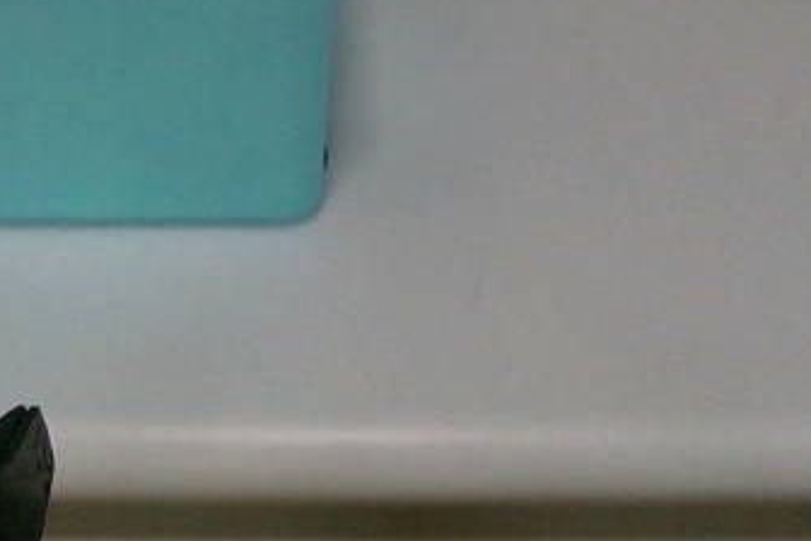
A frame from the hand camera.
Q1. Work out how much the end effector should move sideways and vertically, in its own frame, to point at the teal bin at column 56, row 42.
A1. 0.092 meters to the left; 0.030 meters down

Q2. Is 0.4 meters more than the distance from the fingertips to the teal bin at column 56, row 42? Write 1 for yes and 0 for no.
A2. 1

